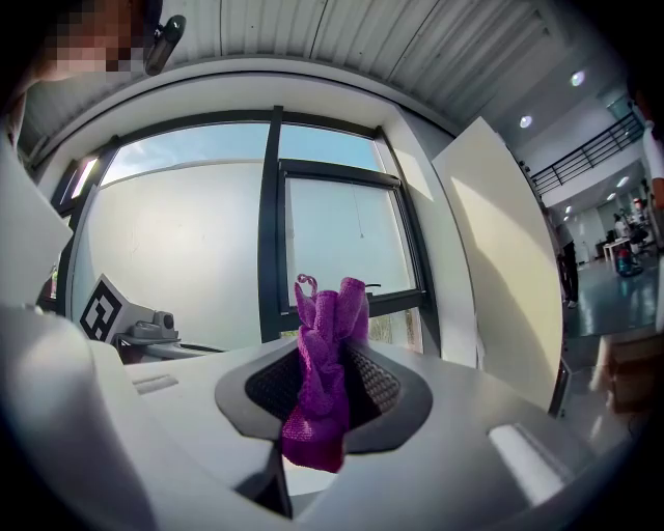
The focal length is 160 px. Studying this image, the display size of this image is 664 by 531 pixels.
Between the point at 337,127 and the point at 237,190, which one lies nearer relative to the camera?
the point at 237,190

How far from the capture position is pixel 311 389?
0.237 ft

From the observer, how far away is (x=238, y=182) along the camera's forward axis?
79.2 centimetres

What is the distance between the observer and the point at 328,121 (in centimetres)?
113.1

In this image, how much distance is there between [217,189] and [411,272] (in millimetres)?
1277

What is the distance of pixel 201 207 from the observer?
2.319 feet

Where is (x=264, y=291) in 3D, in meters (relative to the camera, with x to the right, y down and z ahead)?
(-0.264, 0.128, 0.612)

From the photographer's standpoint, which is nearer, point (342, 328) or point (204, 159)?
point (342, 328)

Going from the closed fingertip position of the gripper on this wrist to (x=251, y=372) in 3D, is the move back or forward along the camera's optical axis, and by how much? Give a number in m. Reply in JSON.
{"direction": "back", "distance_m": 0.052}

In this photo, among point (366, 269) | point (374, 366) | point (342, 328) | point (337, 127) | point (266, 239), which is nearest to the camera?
point (374, 366)

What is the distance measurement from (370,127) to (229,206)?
1483mm

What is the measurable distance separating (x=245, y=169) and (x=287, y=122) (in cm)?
60.7

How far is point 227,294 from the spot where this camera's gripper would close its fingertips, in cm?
71.7

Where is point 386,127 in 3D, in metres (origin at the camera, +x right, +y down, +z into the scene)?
(0.535, -1.240, 1.160)

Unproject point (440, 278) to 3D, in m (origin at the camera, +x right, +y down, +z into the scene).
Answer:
(0.664, 0.106, 0.824)

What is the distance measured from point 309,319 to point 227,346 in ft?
2.458

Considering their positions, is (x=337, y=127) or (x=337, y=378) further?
(x=337, y=127)

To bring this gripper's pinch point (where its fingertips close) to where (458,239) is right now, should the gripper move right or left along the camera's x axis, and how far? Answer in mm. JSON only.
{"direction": "right", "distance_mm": 698}

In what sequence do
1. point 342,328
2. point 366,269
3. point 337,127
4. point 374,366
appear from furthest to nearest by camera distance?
point 337,127, point 366,269, point 342,328, point 374,366

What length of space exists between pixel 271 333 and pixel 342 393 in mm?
593

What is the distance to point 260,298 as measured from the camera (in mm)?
602

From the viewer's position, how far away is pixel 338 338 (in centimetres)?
9.7

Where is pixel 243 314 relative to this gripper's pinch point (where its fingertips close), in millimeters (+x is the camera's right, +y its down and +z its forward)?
(-379, 192, 538)

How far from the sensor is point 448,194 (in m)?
0.736

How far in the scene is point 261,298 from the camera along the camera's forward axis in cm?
60.3

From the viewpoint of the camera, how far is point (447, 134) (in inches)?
49.99

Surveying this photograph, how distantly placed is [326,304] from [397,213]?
112.3 cm
